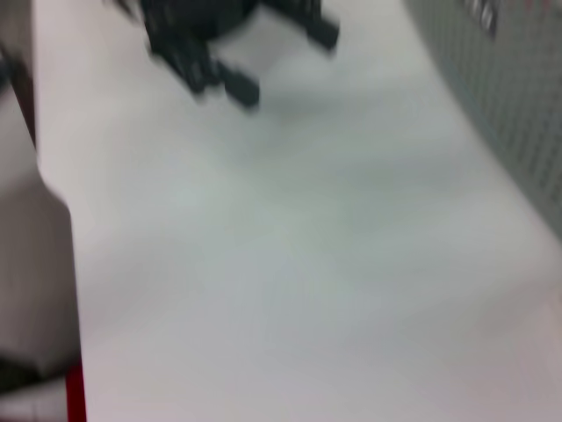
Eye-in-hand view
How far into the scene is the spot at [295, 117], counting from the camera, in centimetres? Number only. 39.8
